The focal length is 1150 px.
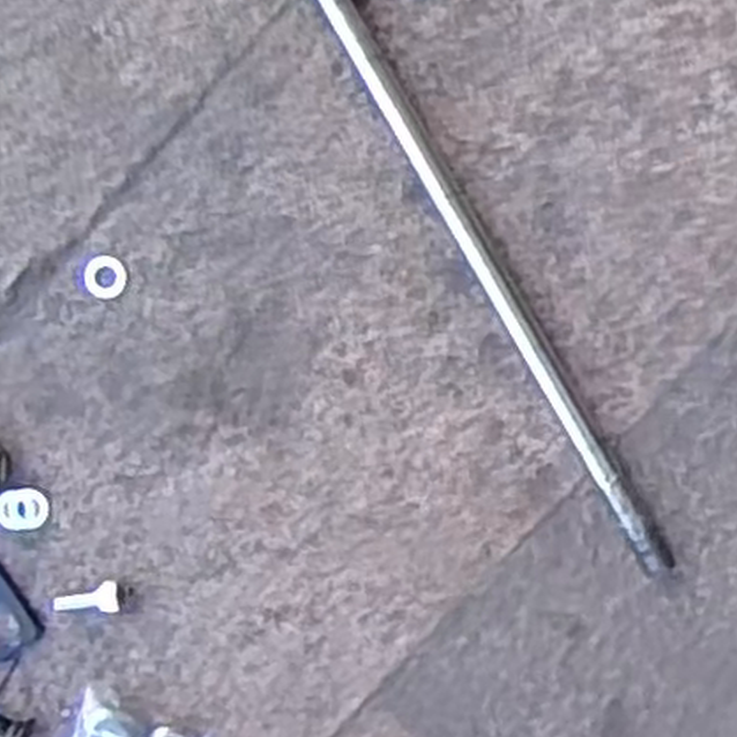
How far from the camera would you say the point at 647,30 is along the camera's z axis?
1.369 feet

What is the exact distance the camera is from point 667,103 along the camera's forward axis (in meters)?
0.420

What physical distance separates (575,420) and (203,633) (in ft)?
0.546

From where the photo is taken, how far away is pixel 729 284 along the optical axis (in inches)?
16.68

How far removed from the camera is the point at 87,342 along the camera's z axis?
438mm

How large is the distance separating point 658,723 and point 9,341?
0.292 meters

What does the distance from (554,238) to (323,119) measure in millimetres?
97

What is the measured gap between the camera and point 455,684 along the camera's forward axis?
0.445m

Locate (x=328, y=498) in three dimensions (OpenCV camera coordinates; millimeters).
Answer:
(-15, 50, 440)

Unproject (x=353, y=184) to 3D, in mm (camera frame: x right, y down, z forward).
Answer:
(-5, -69, 429)

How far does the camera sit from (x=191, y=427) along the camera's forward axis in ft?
1.452

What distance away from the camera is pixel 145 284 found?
0.437 meters

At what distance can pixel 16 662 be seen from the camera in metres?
0.450

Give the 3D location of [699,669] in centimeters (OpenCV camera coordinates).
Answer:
(12.8, 11.6, 43.8)

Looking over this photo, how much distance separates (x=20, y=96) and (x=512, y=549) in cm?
25.3

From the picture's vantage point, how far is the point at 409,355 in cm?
43.5

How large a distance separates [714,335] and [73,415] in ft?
0.806

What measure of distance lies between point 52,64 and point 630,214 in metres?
0.223
